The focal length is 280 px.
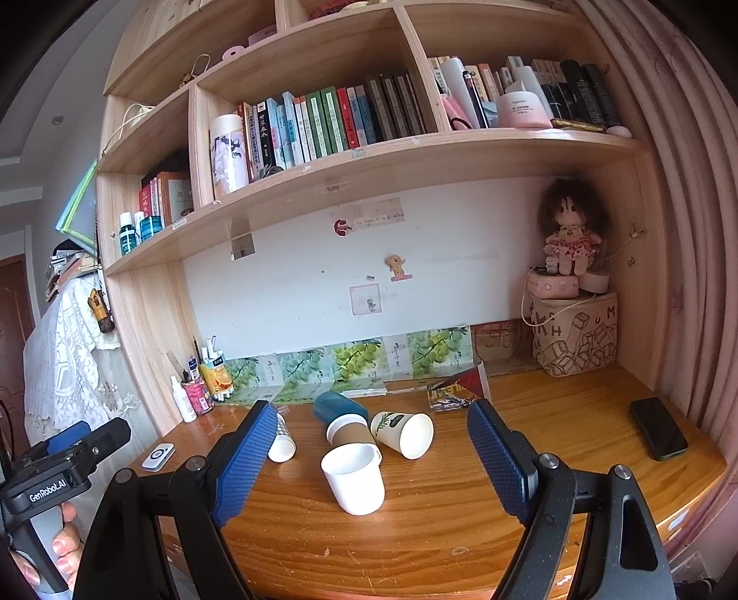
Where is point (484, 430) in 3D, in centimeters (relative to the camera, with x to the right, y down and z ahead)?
(4.0, 3.8, 9.3)

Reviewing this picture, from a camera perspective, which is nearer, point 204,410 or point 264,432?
point 264,432

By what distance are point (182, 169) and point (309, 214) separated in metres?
0.400

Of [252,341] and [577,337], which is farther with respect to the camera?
[252,341]

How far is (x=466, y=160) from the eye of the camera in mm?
387

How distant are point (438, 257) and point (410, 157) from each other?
0.310 m

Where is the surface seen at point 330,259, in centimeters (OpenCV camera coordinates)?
(-10.2, -16.1, 66.6)

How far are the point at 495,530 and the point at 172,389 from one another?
2.603 ft

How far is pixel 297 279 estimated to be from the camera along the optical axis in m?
0.693

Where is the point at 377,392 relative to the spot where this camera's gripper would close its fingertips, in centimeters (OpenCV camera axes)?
(0.8, 11.5, 51.7)

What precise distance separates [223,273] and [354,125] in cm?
53.7

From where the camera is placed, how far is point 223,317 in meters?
0.759

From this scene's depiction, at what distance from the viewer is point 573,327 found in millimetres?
477

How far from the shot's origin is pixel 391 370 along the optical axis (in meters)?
0.719

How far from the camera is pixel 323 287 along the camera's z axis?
2.257 ft

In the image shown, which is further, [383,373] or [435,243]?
[383,373]

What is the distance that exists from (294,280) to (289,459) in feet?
1.405

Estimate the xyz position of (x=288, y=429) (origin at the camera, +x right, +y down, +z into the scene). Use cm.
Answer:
(-17.9, 21.7, 55.7)

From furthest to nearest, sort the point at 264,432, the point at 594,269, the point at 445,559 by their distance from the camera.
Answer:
the point at 594,269 → the point at 445,559 → the point at 264,432

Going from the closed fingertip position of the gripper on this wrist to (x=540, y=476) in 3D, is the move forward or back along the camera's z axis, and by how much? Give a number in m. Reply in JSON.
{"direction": "back", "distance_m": 0.064}

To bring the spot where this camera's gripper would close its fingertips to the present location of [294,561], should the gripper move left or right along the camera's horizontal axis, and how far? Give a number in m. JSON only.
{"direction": "left", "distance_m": 0.096}

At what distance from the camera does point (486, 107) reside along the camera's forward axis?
1.157 ft

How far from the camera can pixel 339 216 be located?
0.634 m

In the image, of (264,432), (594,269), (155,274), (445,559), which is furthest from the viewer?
(155,274)

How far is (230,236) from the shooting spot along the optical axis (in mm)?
637

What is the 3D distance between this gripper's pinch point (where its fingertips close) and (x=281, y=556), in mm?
300

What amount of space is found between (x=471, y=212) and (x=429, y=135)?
327mm
